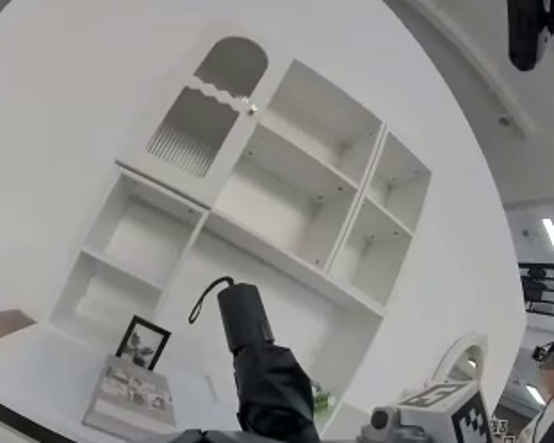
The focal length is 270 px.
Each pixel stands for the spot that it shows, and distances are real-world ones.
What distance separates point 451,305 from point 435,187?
2.181 ft

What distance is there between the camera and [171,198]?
2.464ft

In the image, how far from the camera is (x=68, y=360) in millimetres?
437

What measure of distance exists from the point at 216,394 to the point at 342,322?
597mm

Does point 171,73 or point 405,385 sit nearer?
point 171,73

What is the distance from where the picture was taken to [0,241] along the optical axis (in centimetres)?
68.7

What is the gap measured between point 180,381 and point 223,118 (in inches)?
33.65

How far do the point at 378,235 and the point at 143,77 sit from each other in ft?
3.818

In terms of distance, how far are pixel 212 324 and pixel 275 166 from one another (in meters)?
0.653

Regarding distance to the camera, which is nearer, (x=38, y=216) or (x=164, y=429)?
(x=164, y=429)

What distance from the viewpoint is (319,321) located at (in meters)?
1.107

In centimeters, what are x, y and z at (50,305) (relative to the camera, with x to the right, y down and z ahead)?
(-61.0, 19.7, 53.9)

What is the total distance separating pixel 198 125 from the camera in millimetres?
822

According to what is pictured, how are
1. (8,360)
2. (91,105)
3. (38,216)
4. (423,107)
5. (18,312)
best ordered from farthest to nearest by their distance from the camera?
(423,107), (91,105), (38,216), (18,312), (8,360)

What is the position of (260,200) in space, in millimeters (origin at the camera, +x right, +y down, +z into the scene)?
(-62, -86, 1102)

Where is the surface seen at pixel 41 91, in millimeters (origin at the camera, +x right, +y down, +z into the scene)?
(-905, -624, 857)

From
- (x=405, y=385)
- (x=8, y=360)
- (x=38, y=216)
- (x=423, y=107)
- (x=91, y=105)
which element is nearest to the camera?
(x=8, y=360)

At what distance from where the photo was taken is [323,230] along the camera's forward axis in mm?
1036

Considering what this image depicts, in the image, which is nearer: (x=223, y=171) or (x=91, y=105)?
(x=223, y=171)

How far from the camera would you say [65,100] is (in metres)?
0.885

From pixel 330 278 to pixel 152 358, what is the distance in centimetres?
60.6

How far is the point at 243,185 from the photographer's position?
3.562ft

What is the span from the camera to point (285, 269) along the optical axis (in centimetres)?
102.5
